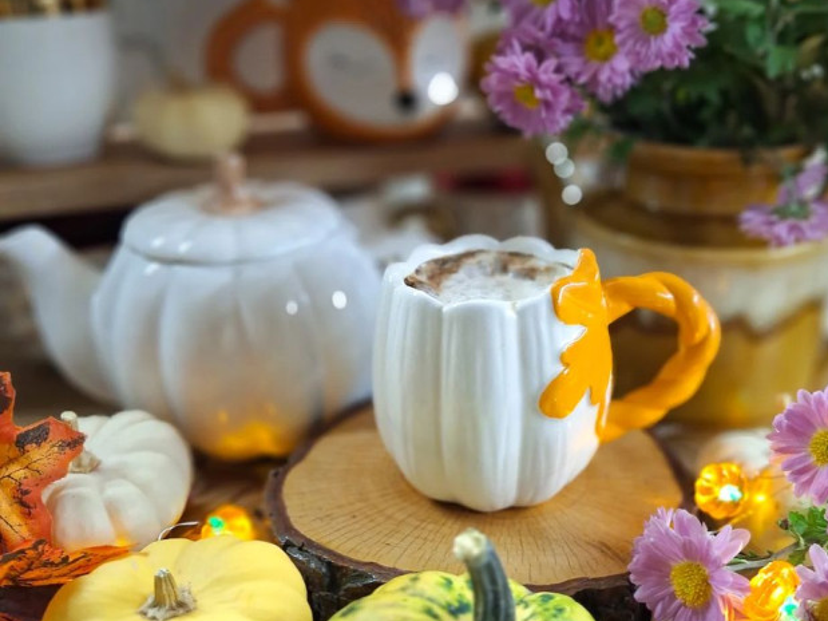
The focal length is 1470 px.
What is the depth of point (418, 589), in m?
0.492
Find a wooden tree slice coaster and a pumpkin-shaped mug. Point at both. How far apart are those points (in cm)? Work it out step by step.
Wooden tree slice coaster: pixel (419, 533), depth ≈ 57.1 cm
Pumpkin-shaped mug: pixel (518, 366), depth ≈ 54.5 cm
Gap in the image plane ≈ 7.5 cm
Depth gap = 57.1 - 54.5 = 2.6 cm
Straight-line distance = √(gap in the image plane² + depth gap²) = √(7.5² + 2.6²) = 7.9 cm
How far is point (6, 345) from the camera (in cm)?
81.2
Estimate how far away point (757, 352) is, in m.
0.702
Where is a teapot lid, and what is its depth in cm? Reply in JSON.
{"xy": [232, 221], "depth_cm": 64.2}
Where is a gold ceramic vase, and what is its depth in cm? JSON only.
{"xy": [733, 279], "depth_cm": 68.3}
